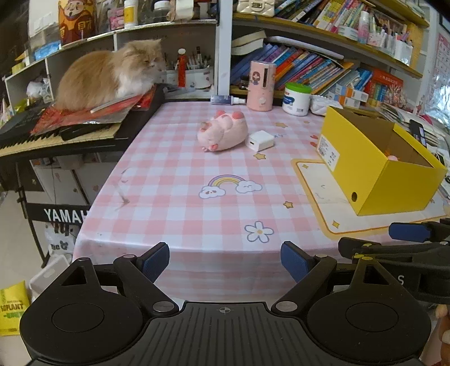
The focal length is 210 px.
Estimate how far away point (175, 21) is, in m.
0.54
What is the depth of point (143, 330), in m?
0.05
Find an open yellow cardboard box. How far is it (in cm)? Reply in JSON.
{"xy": [374, 169], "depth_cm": 26.4}
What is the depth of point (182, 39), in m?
0.75
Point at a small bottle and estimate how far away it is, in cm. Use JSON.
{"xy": [227, 99], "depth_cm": 65.1}
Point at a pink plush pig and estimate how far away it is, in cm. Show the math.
Location: (223, 131)
Edges: (197, 137), (246, 123)
Size in the image = sqrt((246 - 197)^2 + (137 - 123)^2) = 51 px
Real size: about 10.3 cm
Distance from the camera = focal length * real size / size in the image = 210 * 10.3 / 51 = 42.4 cm
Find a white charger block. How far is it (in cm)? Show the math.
Location: (260, 140)
Edges: (247, 145), (273, 135)
Size in the image = sqrt((273 - 247)^2 + (145 - 135)^2) = 28 px
Real size: about 6.2 cm
Distance from the camera = focal length * real size / size in the image = 210 * 6.2 / 28 = 46.5 cm
